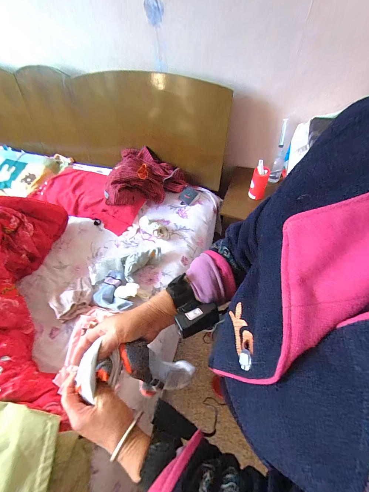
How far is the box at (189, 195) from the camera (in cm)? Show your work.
Edges: (194, 188), (182, 203)
Physical span ≈ 9.8 cm
Apparent span = sqrt((194 - 182)^2 + (203 - 188)^2) = 19 px
Focal length ≈ 220 px
Depth = focal length * physical span / apparent span = 220 * 9.8 / 19 = 113.5 cm
